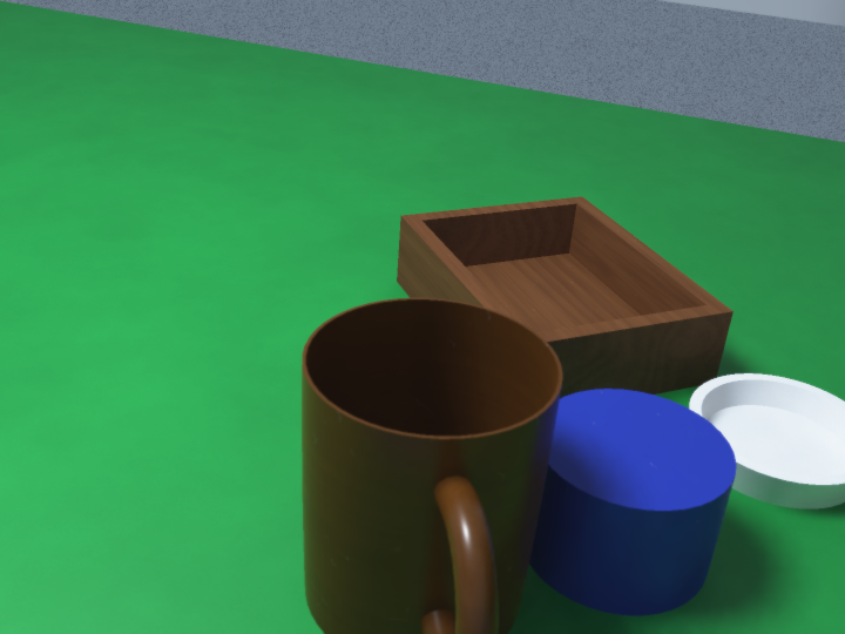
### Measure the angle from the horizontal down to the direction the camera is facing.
~30°.

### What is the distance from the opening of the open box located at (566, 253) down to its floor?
~3 cm.

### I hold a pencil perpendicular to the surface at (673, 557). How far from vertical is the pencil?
~90°.

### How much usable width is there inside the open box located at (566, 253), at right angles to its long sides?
~8 cm.

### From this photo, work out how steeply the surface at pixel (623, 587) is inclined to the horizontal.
~90°.

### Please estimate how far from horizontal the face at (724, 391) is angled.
~75°.

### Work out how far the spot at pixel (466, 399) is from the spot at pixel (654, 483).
~6 cm.

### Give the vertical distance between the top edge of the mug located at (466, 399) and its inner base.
~8 cm.

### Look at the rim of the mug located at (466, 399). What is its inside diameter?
~7 cm.

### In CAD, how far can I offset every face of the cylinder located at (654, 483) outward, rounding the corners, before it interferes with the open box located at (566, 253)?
~4 cm.

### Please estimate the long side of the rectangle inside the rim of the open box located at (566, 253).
~11 cm.

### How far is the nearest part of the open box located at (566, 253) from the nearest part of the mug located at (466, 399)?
~6 cm.

